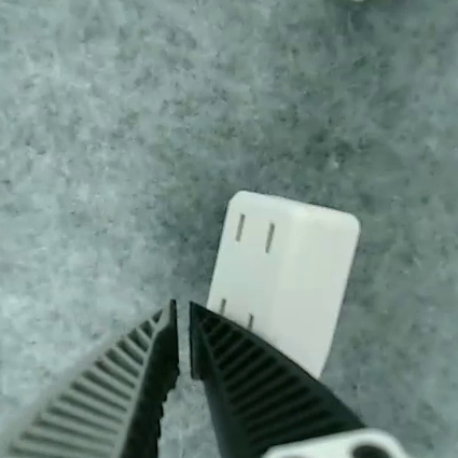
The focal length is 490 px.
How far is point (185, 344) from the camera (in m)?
0.139
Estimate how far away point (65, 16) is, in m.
0.122
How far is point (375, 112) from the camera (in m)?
0.133
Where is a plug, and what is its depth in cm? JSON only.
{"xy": [287, 251], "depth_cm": 10.4}
